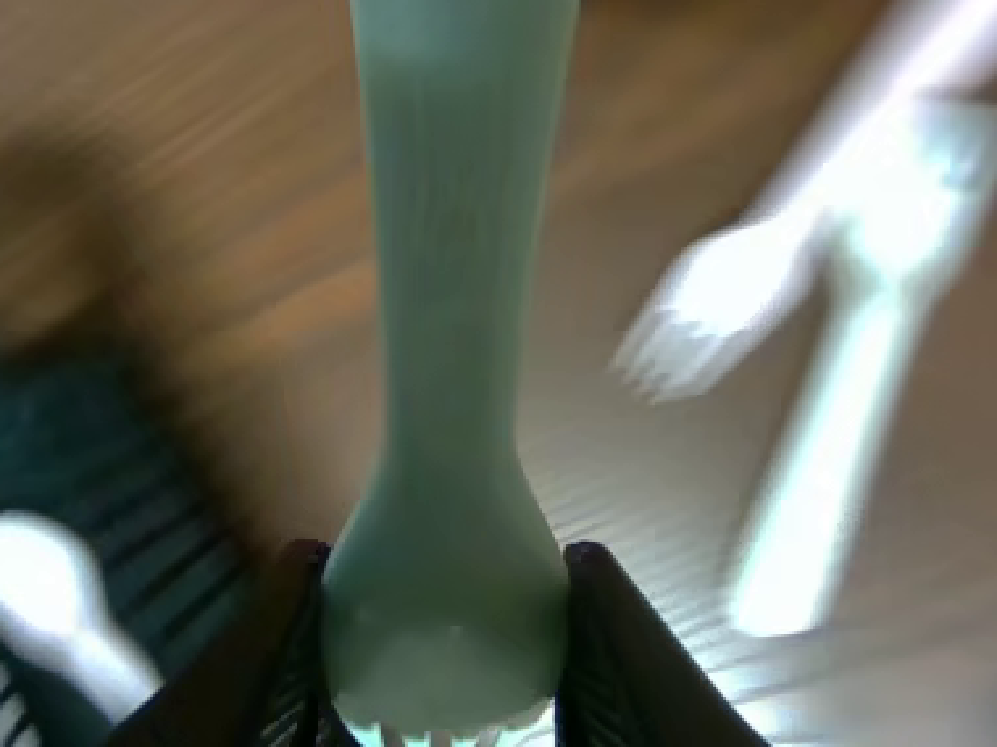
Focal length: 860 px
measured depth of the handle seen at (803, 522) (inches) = 10.0
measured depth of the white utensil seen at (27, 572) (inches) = 12.0
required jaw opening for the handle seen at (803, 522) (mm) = 26
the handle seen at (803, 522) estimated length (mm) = 109
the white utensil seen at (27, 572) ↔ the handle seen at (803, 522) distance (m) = 0.263
